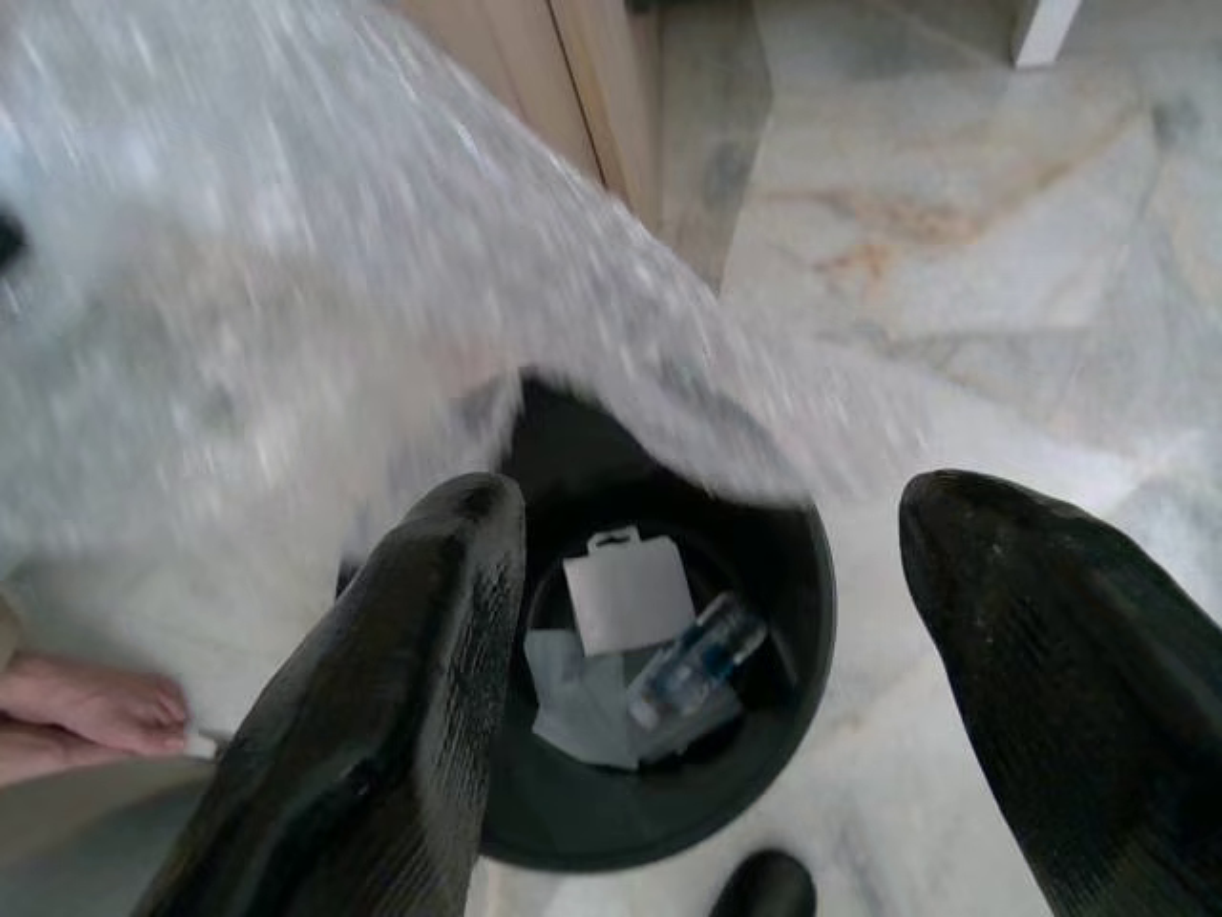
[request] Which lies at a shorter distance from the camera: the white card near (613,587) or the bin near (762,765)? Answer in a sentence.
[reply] Weighing the white card near (613,587) against the bin near (762,765) for camera distance, the nearer is the bin.
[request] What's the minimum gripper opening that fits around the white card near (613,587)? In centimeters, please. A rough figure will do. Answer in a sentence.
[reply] For the white card near (613,587), the width is 10cm.
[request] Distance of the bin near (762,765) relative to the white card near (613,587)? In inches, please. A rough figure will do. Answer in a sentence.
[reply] A straight line from the white card near (613,587) to the bin near (762,765) would be 11in long.
